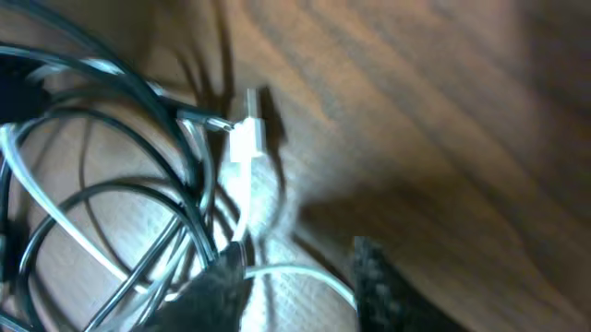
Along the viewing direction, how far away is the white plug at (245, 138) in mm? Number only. 114
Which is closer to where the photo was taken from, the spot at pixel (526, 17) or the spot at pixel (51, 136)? spot at pixel (526, 17)
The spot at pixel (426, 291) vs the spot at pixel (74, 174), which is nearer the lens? spot at pixel (426, 291)
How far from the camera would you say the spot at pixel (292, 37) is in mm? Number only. 116
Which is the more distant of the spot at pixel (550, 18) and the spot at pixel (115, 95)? spot at pixel (115, 95)
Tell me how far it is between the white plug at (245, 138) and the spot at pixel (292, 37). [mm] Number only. 44
